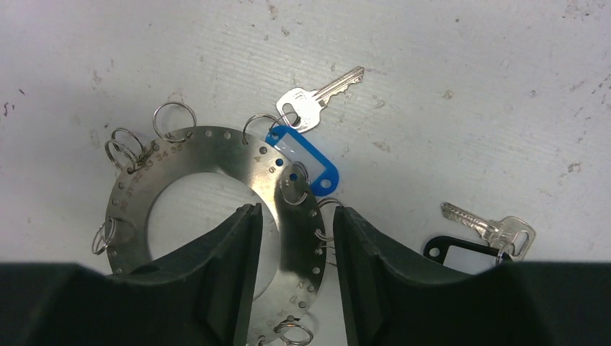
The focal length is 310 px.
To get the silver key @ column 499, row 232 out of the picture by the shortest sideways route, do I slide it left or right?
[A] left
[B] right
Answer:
B
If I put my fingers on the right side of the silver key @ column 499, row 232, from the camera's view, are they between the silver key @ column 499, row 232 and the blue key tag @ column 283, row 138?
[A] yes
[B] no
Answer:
B
